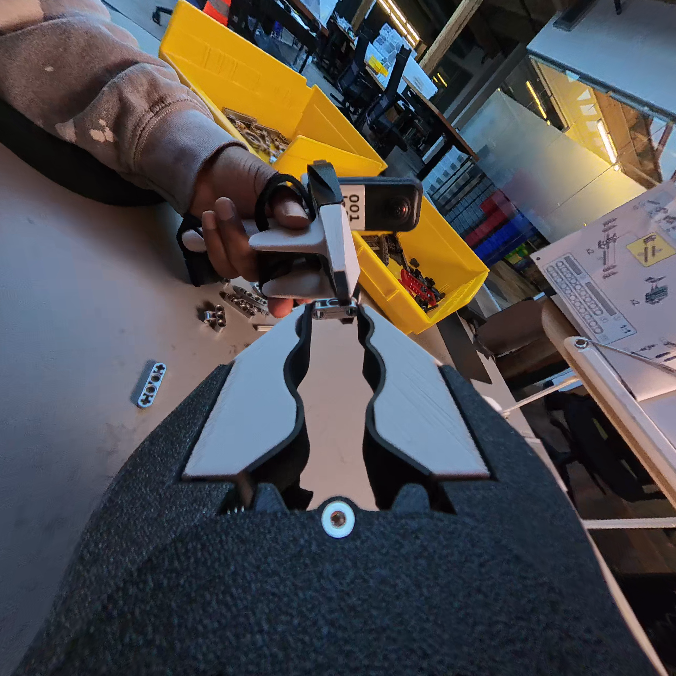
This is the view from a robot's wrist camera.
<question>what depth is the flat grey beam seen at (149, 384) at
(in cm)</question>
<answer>~17.7 cm</answer>
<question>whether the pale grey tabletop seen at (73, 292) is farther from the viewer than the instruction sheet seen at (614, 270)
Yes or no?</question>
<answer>no</answer>
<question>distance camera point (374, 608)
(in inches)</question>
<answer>~1.6 in</answer>
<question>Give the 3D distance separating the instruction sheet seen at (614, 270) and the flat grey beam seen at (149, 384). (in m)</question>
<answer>~0.425 m</answer>
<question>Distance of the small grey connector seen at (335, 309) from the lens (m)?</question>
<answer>~0.138 m</answer>
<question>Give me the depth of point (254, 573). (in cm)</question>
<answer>~4.5 cm</answer>
